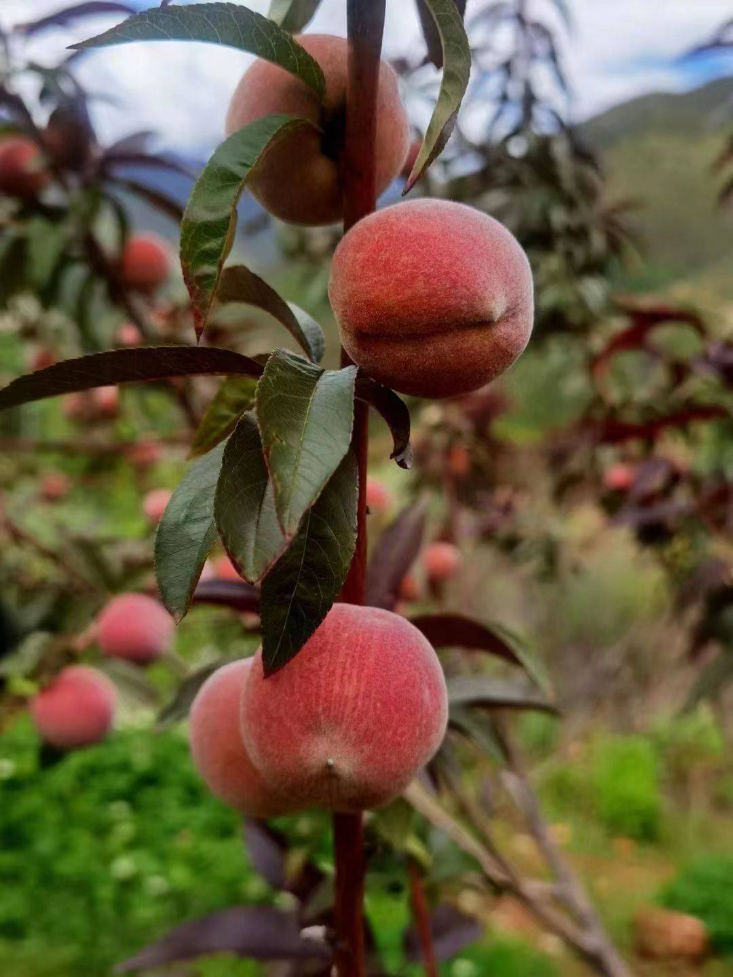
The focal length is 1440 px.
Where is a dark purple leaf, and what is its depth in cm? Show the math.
Location: (495, 694)
Opposite edges: (448, 687), (556, 706)
Apparent size = √((556 − 448)² + (706 − 687)²) = 110 px
True size ≈ 4.8 cm
Distance = focal length × true size ÷ apparent size = 1440 × 4.8 ÷ 110 = 62.8 cm
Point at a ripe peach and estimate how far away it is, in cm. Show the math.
Location: (347, 712)
Opposite edges: (267, 781), (427, 641)
Apparent size = √((427 − 267)² + (781 − 641)²) = 213 px
True size ≈ 6.9 cm
Distance = focal length × true size ÷ apparent size = 1440 × 6.9 ÷ 213 = 46.6 cm
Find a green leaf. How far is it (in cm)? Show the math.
Location: (311, 568)
Opposite edges: (266, 674), (352, 450)
Apparent size = √((352 − 266)² + (674 − 450)²) = 240 px
True size ≈ 7.4 cm
Distance = focal length × true size ÷ apparent size = 1440 × 7.4 ÷ 240 = 44.4 cm
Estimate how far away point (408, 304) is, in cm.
44.8
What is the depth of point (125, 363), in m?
0.451
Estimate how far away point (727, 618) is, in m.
0.923
